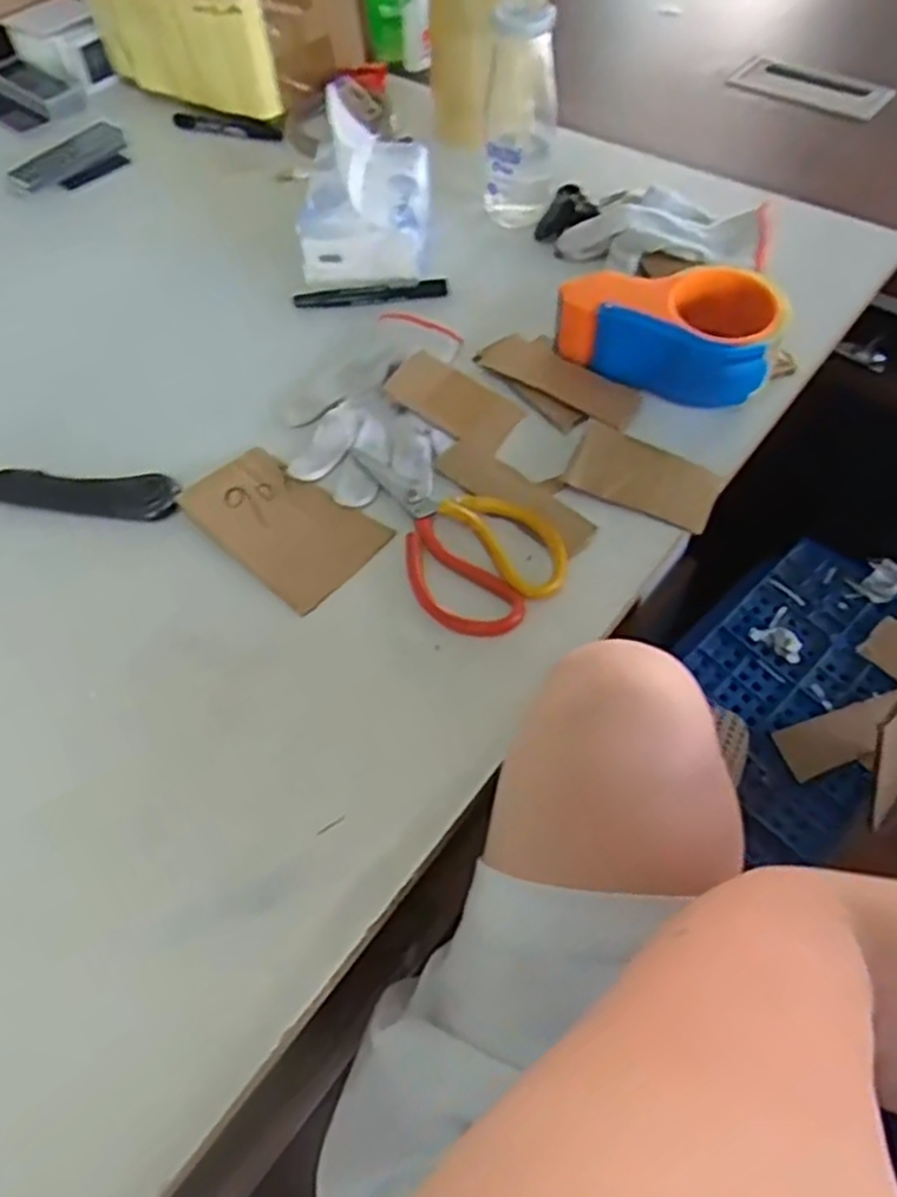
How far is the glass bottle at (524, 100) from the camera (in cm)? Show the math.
Endpoints: (526, 0), (516, 228)
Physical size ≈ 19.4 cm
Apparent size = √((526 − 516)² + (228 − 0)²) = 228 px
Focal length ≈ 800 px
Depth = focal length × physical size ÷ apparent size = 800 × 19.4 ÷ 228 = 68.1 cm
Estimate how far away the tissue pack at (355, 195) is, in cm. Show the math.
Endpoints: (348, 77), (309, 285)
Physical size ≈ 18.0 cm
Apparent size = √((348 − 309)² + (285 − 77)²) = 212 px
Depth = focal length × physical size ÷ apparent size = 800 × 18.0 ÷ 212 = 67.9 cm
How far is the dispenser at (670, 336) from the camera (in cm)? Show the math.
Endpoints: (555, 320), (787, 318)
Physical size ≈ 17.0 cm
Apparent size = √((787 − 555)² + (320 − 318)²) = 232 px
Depth = focal length × physical size ÷ apparent size = 800 × 17.0 ÷ 232 = 58.6 cm
